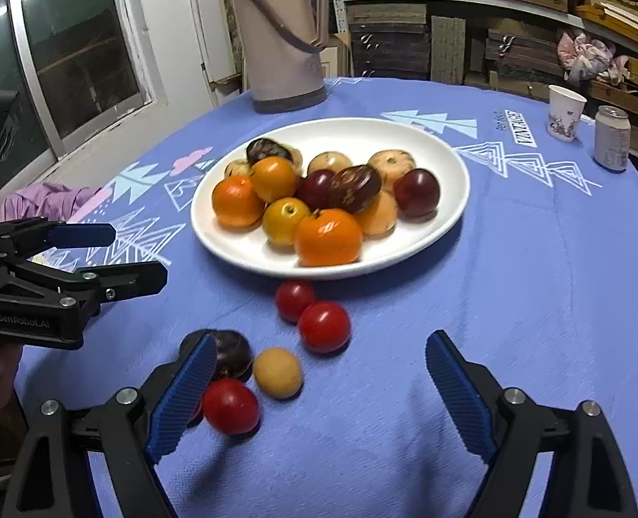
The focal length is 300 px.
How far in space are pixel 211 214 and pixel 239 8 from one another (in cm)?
45.5

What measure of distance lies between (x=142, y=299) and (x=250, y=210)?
12.4 cm

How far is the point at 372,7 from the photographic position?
102.5 cm

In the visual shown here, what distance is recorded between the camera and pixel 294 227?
214 mm

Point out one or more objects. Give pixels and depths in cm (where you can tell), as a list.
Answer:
- tall beige thermos [284,26]: 40.2 cm
- purple cloth [46,195]
- dark purple fruit [234,351]: 15.8 cm
- drink can [610,139]
- white plate [447,207]
- paper cup [564,112]

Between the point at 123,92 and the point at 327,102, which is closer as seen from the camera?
the point at 327,102

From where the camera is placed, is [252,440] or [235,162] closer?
[252,440]

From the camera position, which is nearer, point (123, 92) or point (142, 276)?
point (142, 276)

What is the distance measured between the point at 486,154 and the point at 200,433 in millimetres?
408

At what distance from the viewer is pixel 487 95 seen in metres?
0.51

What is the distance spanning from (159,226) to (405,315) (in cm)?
27.4

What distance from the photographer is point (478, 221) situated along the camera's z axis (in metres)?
0.24

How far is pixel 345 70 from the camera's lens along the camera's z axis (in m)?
1.26

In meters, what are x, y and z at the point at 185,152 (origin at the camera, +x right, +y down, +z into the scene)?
(-0.230, -0.183, 0.459)

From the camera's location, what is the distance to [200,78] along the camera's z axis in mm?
1318

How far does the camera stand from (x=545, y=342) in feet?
0.49

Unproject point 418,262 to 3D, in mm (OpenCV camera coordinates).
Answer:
(75, 2, 217)

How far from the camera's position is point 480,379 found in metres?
0.08
